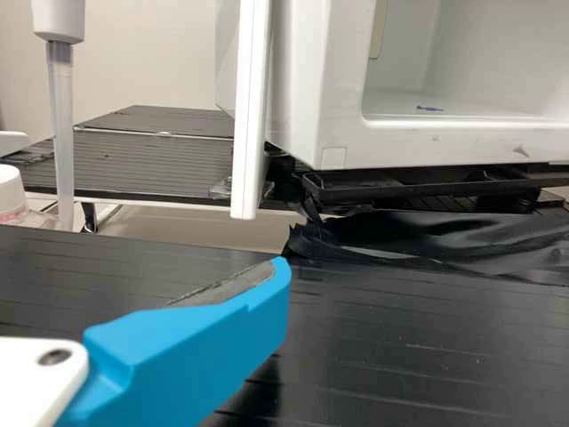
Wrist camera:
Input: Tell which is farther away: the point at column 70, row 65 or the point at column 468, row 20.
Output: the point at column 468, row 20
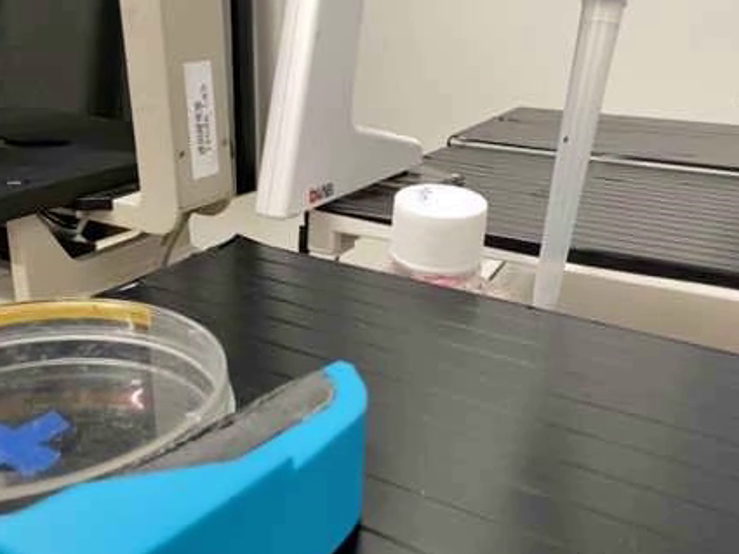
Input: Tell which is farther away: the point at column 155, row 247 or the white-capped bottle located at column 439, row 233.
Output: the point at column 155, row 247
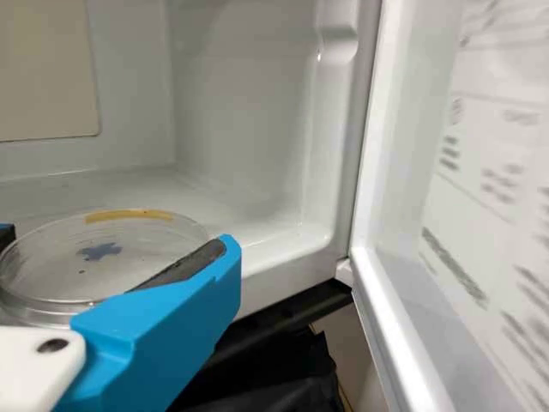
Input: Tell which is farther away: the point at column 287, row 323 or the point at column 308, row 372.
Output: the point at column 308, row 372
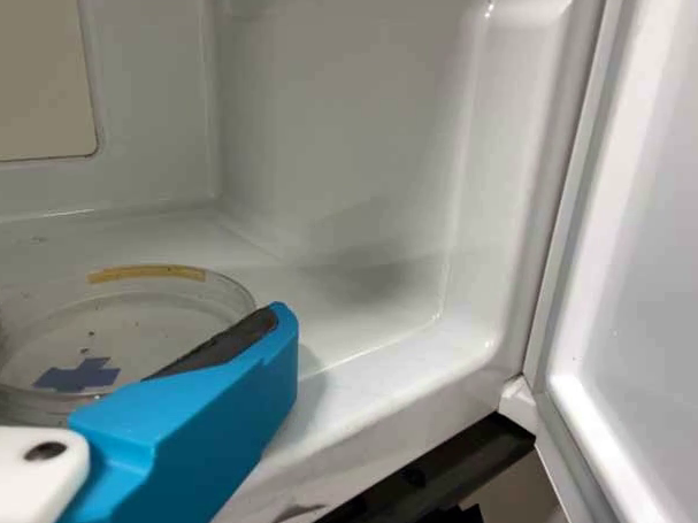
Input: Tell which is farther away: the point at column 315, row 431 or the point at column 519, row 377.
Output: the point at column 519, row 377
